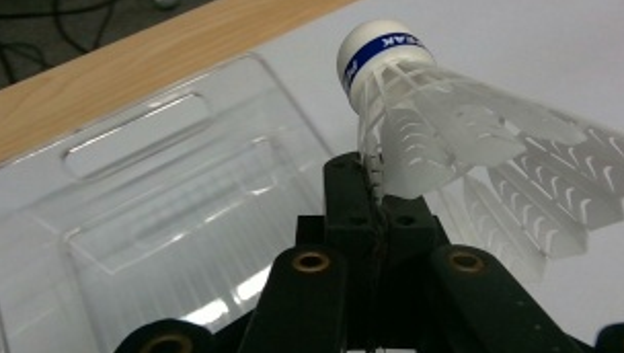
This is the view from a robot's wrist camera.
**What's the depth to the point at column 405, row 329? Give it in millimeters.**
It's about 85mm away.

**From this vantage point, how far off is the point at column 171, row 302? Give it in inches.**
I'd say 10.1in.

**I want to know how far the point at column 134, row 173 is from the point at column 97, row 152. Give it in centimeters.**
That's roughly 3.5cm.

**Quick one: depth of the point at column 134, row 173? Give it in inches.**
It's 11.9in away.

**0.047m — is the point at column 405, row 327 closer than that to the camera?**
Nope.

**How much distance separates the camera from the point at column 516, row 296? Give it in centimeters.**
About 6.5cm.

